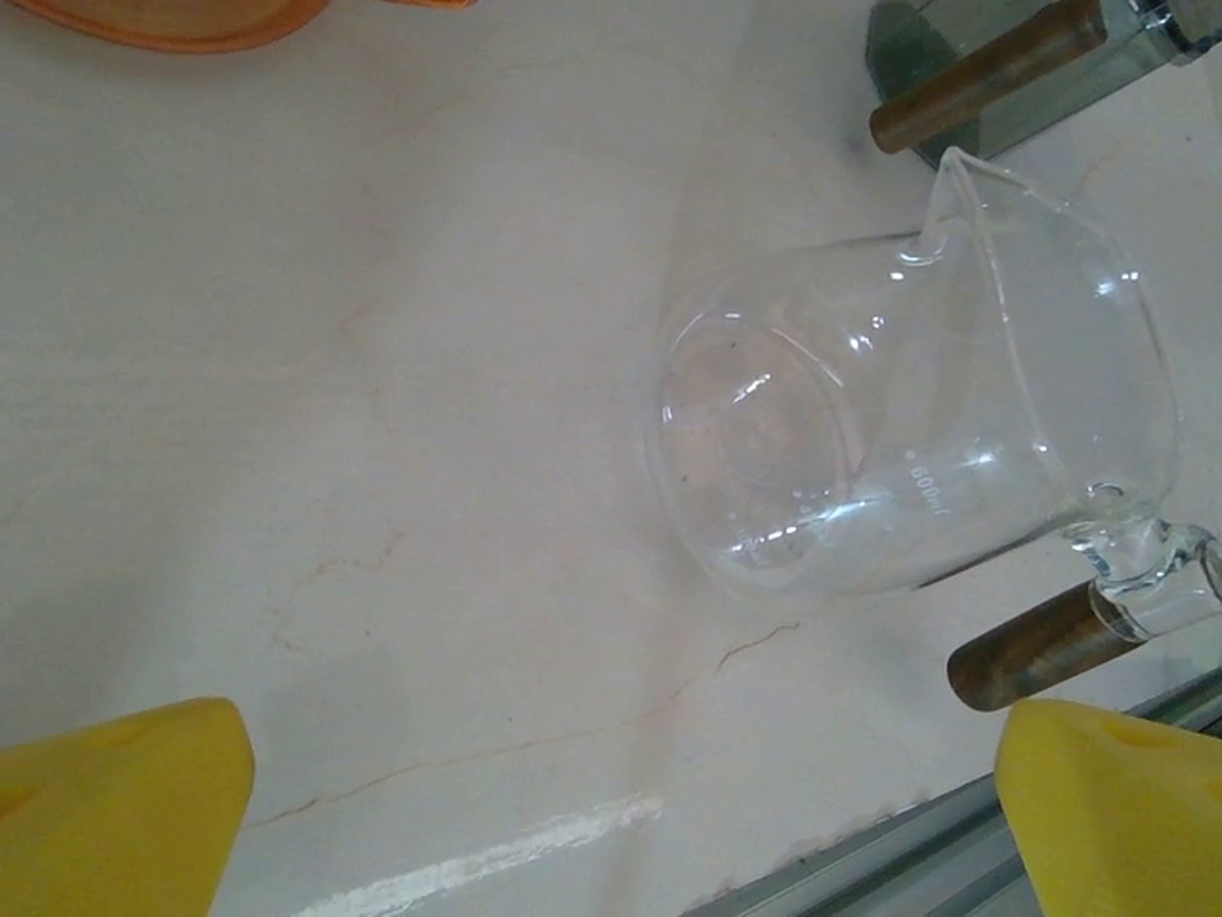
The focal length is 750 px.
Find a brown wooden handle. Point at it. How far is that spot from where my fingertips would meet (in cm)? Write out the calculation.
Where the fingertips would meet: at (624, 736), depth ≈ 9.4 cm
Brown wooden handle: at (1066, 29), depth ≈ 24.0 cm
Ahead = object depth − fingertip depth = 24.0 − 9.4 = 14.6 cm
Right of the fingertips ≈ 14.6 cm
Down from the fingertips ≈ -17.3 cm
Total distance = √(ahead² + right² + down²) = √(14.6² + 14.6² + (-17.3)²) = 26.9 cm
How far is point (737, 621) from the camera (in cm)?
23.3
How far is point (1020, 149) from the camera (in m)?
0.399
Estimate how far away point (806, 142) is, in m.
0.297
